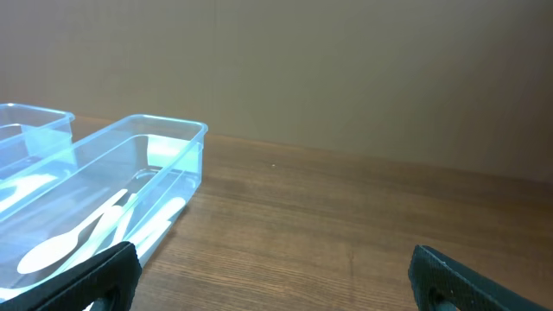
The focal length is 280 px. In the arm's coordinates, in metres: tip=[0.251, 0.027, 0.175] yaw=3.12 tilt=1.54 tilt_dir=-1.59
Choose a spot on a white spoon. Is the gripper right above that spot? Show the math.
White spoon: at (53, 250)
Where the gripper would land: below the image
Error right in the image ≈ -0.233 m
Error up in the image ≈ 0.160 m
Image right, in the arm's axes = (cos(yaw), sin(yaw)) = (cos(3.12), sin(3.12)) = (-1.000, 0.022)
Image up, in the arm's axes = (-sin(yaw), cos(yaw)) = (-0.022, -1.000)
Move = error right × image right + error up × image up = -0.233 × (-1.000, 0.022) + 0.160 × (-0.022, -1.000) = (0.229, -0.165) m
Target = tip + move = (0.251, 0.027) + (0.229, -0.165) = (0.480, -0.138) m
Length of the move = √(0.229² + (-0.165)²) = 0.282 m
Lined up (within 0.02 m)? 0.282 ≥ 0.02, so no
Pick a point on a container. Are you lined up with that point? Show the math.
Container: at (123, 178)
Where the gripper would land: below the image
Error right in the image ≈ -0.230 m
Error up in the image ≈ 0.318 m
Image right, in the arm's axes = (cos(yaw), sin(yaw)) = (cos(3.12), sin(3.12)) = (-1.000, 0.022)
Image up, in the arm's axes = (-sin(yaw), cos(yaw)) = (-0.022, -1.000)
Move = error right × image right + error up × image up = -0.230 × (-1.000, 0.022) + 0.318 × (-0.022, -1.000) = (0.223, -0.323) m
Target = tip + move = (0.251, 0.027) + (0.223, -0.323) = (0.474, -0.296) m
Length of the move = √(0.223² + (-0.323)²) = 0.393 m
Lined up (within 0.02 m)? 0.393 ≥ 0.02, so no
